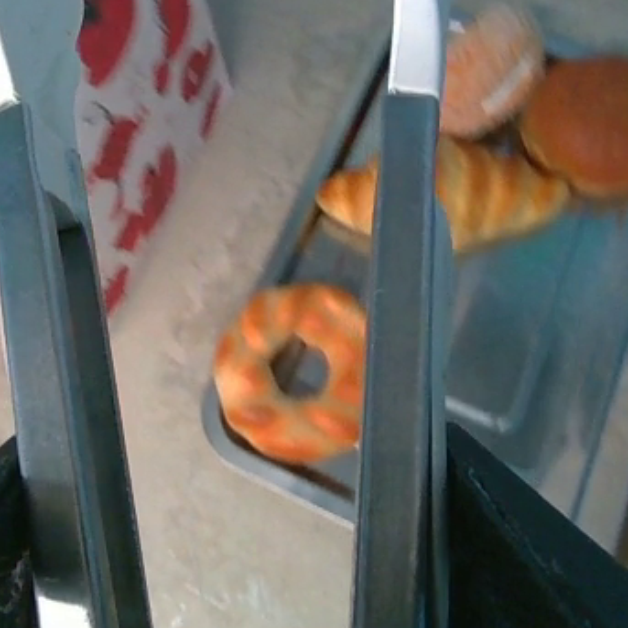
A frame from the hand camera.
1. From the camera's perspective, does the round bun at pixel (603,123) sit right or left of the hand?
right
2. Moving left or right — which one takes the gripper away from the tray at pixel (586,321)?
left
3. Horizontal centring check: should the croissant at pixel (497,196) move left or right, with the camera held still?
left
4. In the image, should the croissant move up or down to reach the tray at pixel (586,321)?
down
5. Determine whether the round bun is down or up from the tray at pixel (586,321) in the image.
up
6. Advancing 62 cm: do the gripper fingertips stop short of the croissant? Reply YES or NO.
NO
